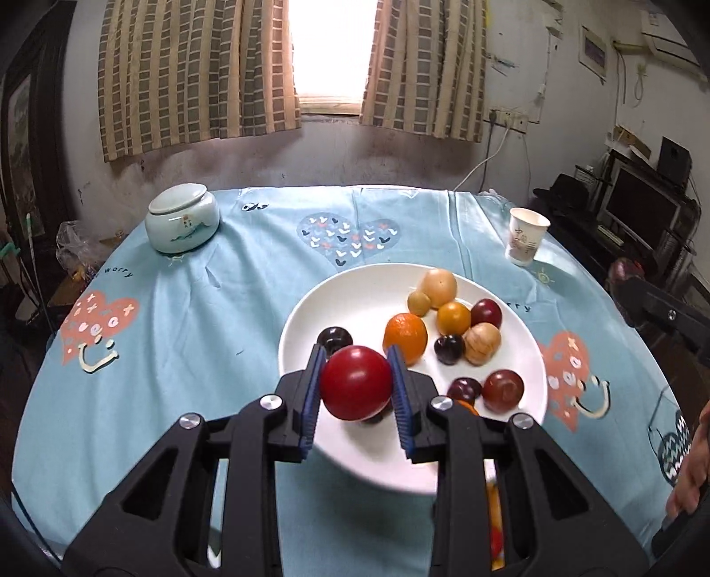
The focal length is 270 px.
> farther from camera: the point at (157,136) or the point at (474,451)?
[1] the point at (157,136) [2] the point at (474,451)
1
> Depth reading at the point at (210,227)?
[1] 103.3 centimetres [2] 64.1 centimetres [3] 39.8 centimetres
3
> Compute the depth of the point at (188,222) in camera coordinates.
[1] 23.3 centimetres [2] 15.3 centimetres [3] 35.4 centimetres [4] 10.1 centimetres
3
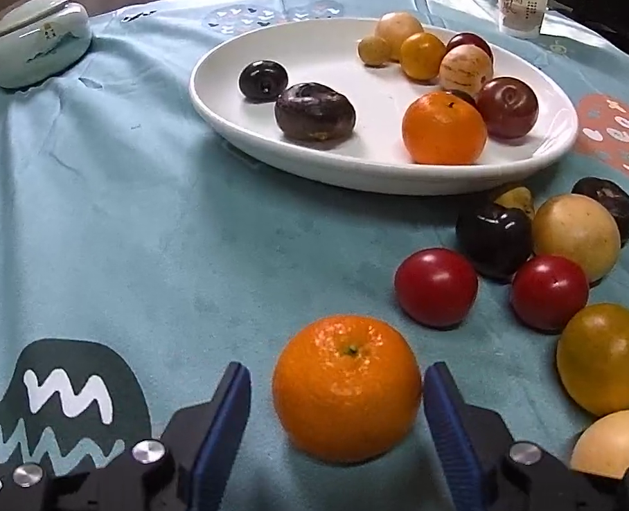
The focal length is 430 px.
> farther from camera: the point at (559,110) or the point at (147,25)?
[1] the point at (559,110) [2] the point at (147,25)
2
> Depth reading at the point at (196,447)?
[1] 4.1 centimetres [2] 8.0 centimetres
2
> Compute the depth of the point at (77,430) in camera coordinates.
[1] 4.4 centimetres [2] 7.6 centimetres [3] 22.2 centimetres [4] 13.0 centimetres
4
